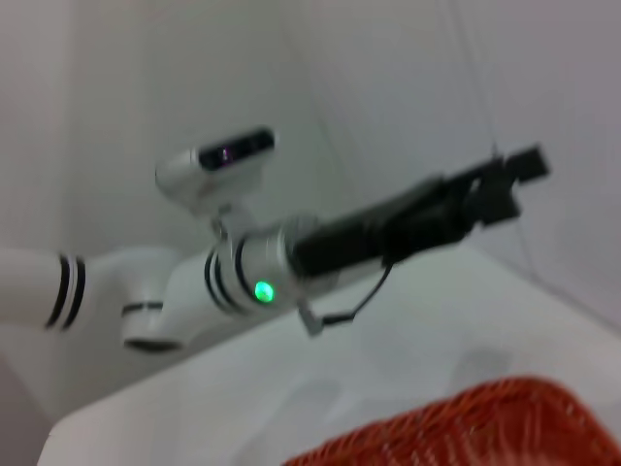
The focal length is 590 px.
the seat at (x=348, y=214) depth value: not in the image
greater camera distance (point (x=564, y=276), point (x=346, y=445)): point (x=564, y=276)
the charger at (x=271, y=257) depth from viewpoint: not in the image
